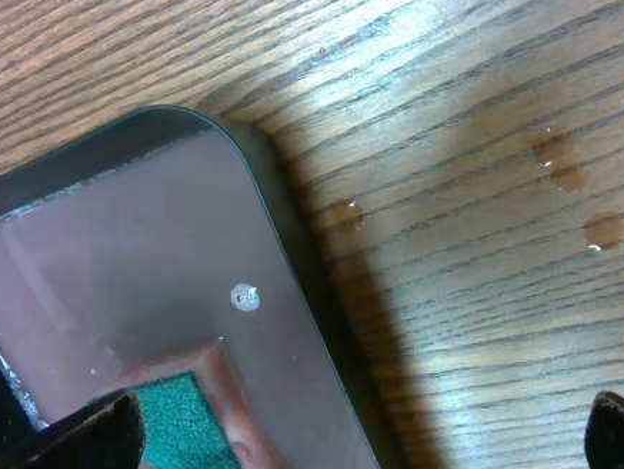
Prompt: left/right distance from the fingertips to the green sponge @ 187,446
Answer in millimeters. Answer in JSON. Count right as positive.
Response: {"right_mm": -75}

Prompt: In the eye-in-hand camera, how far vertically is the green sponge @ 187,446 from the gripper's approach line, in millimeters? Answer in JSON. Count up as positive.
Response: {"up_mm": -89}

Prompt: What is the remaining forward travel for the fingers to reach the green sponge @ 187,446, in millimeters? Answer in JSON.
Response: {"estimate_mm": 71}

